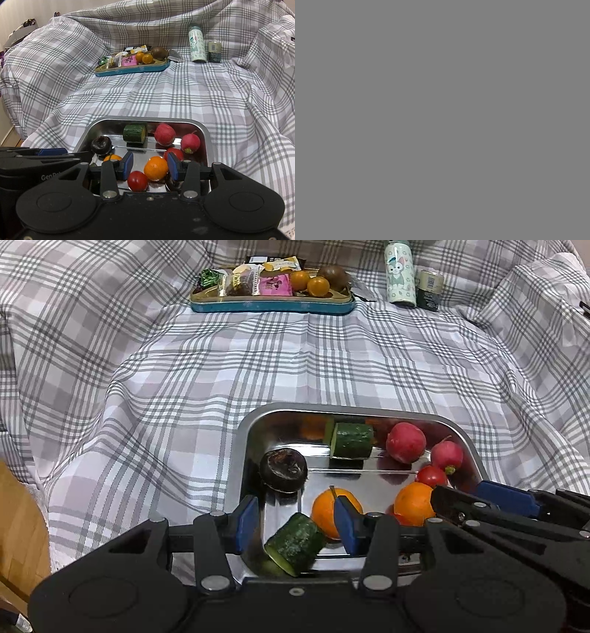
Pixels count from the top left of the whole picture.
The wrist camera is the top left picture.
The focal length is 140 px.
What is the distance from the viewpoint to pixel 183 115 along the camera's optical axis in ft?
0.962

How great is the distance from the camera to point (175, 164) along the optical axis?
0.102 metres

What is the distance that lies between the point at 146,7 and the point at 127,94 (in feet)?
1.410

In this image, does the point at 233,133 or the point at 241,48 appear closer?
the point at 233,133

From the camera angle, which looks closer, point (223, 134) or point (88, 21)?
point (223, 134)

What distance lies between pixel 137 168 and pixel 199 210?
20.9 centimetres

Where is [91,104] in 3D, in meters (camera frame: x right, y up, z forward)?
(-0.173, 0.048, 0.374)

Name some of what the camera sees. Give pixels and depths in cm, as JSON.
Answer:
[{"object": "shiny steel tray", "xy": [206, 136], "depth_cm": 23.8}]

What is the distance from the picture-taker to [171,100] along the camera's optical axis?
336 millimetres

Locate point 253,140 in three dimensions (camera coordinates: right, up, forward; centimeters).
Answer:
(18.8, -3.6, 20.1)

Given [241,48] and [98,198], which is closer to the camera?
[98,198]

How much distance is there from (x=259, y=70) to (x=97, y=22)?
0.739 meters

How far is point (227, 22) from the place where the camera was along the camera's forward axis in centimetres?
39.6

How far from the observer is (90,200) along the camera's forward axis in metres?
0.048

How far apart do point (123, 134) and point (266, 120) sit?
0.270 m

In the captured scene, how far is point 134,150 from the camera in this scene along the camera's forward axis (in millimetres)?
273

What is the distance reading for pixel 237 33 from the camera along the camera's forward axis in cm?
39.8

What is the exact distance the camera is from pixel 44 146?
21.8 centimetres
